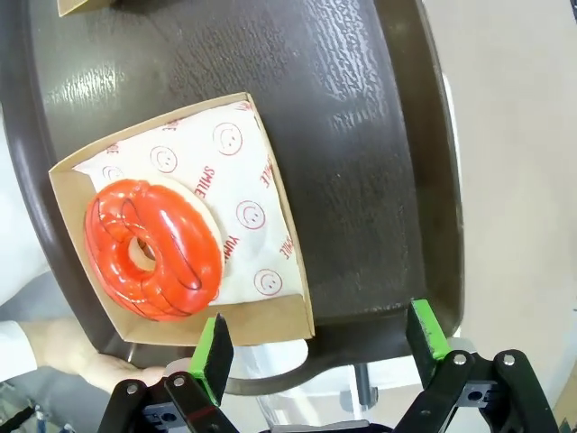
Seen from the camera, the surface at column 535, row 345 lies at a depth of 42.4 cm.
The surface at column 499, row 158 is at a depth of 34.3 cm.
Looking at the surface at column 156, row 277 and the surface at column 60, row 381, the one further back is the surface at column 60, row 381.
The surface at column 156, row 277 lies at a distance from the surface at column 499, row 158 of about 39.3 cm.
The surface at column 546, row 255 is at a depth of 37.3 cm.
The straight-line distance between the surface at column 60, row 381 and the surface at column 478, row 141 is 324.6 cm.
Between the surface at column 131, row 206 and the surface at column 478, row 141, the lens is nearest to the surface at column 131, row 206.
